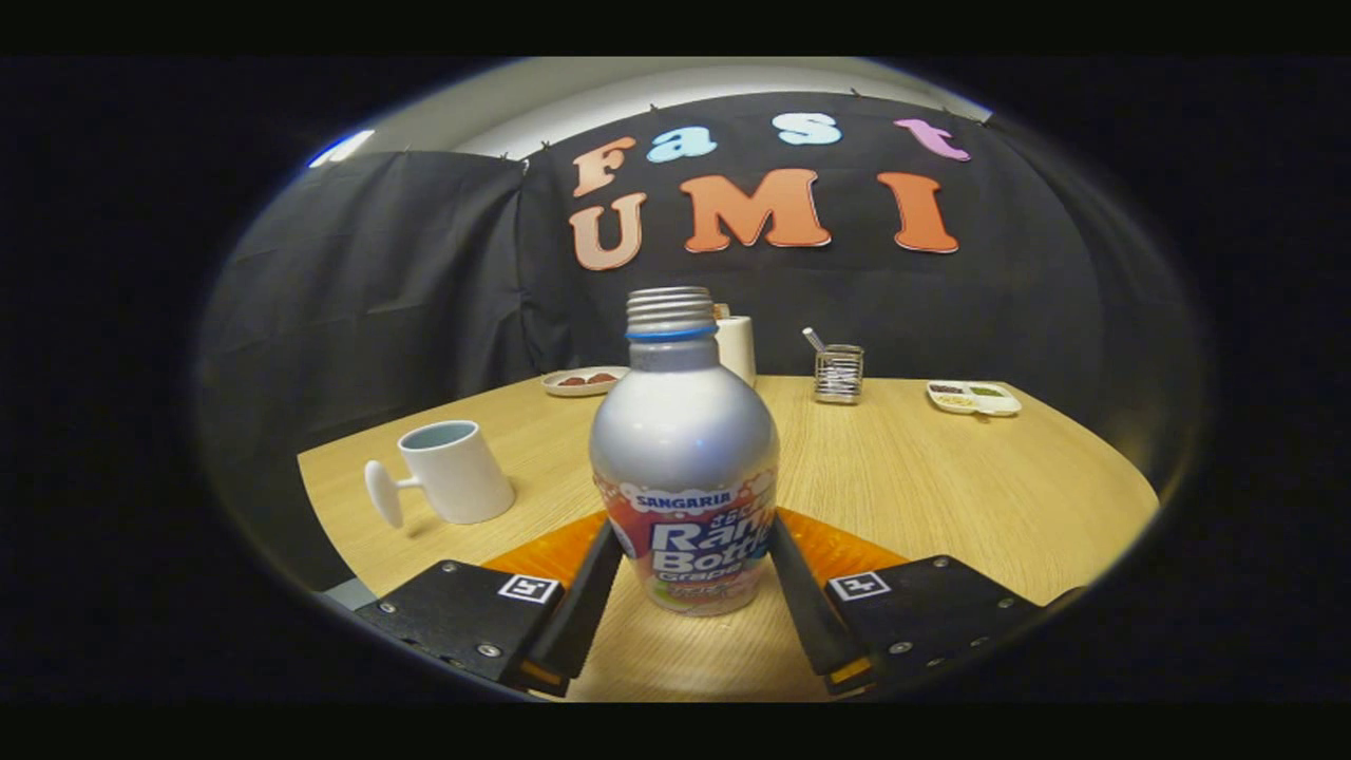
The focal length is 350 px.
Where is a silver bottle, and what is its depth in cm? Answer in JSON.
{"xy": [684, 455], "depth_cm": 9.4}
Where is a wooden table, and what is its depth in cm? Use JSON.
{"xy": [950, 486], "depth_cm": 23.0}
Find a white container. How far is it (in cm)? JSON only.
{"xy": [739, 348], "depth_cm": 54.7}
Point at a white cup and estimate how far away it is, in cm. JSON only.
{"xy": [454, 470], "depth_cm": 22.4}
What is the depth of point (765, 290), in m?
0.78
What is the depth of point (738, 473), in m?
0.10
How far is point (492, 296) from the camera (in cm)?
91.8
